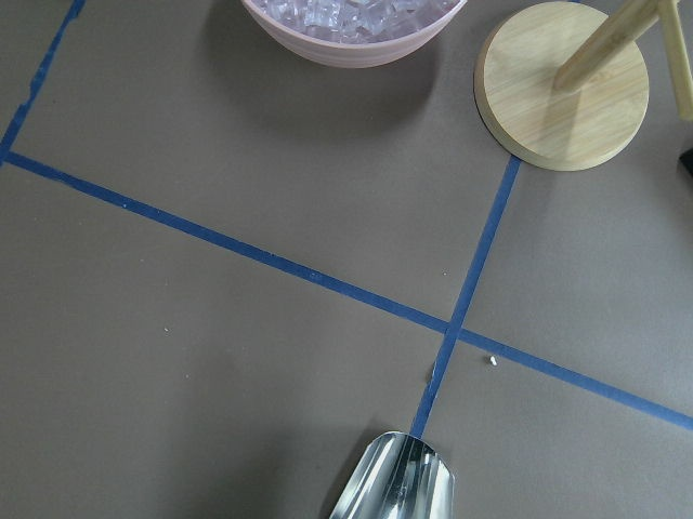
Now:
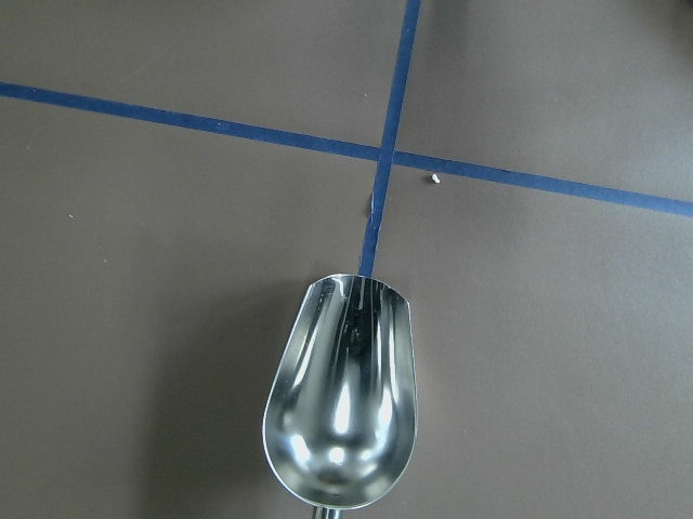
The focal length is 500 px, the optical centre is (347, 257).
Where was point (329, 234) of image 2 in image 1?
[391, 391]
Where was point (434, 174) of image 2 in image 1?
[493, 356]
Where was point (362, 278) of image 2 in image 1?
[413, 438]
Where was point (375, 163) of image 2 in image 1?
[442, 336]
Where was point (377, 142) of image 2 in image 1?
[447, 317]
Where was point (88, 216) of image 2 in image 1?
[180, 333]
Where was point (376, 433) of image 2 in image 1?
out of view
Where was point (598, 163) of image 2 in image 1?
[637, 374]
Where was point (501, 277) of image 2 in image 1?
[536, 461]
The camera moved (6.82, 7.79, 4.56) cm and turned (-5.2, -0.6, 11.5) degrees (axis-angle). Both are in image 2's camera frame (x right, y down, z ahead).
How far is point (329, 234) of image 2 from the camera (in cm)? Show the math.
Same point in image 1: (391, 391)
Lens distortion: small
Corrected for the turn = (391, 391) rotated by (5.2, 0.6, -11.5) degrees = (416, 332)
Disparity in y = 332 - 234 = 98 px
Pixels from centre = 332 - 257 = 75 px
Depth = (focal length * move down - pixels from centre * move ahead) / disparity = (500 * 7.79 - 75 * 4.56) / 98 = (3895 - 342) / 98 = 3553 / 98 = 36.3 cm
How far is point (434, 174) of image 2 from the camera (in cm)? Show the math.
Same point in image 1: (493, 356)
Lens distortion: small
Corrected for the turn = (493, 356) rotated by (5.2, 0.6, -11.5) degrees = (509, 279)
Disparity in y = 279 - 174 = 105 px
Pixels from centre = 279 - 257 = 22 px
Depth = (focal length * move down - pixels from centre * move ahead) / disparity = (500 * 7.79 - 22 * 4.56) / 105 = (3895 - 100.32) / 105 = 3794.68 / 105 = 36.1 cm
